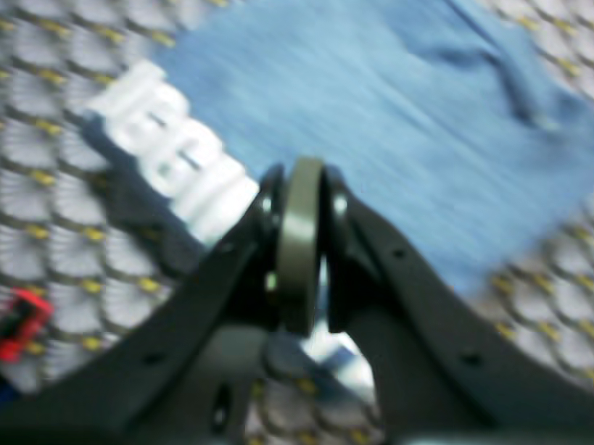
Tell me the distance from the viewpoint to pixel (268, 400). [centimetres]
20.9 cm
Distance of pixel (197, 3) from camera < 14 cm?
nope
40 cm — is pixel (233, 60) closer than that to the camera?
yep
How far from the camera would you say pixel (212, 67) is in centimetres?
22.6 cm
